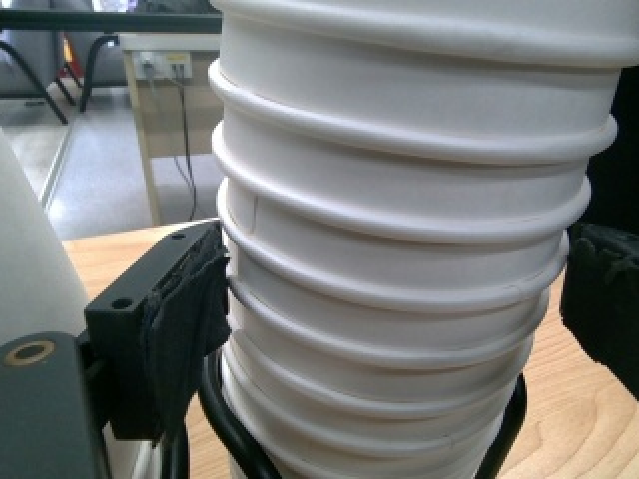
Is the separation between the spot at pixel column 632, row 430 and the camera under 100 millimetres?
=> No
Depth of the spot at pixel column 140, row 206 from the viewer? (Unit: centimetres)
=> 196.1 centimetres
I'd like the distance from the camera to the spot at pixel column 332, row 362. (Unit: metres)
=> 0.075 metres
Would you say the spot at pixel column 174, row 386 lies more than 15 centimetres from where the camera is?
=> No
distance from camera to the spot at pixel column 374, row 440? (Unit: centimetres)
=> 8.2 centimetres
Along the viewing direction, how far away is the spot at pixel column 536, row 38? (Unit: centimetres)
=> 4.9 centimetres
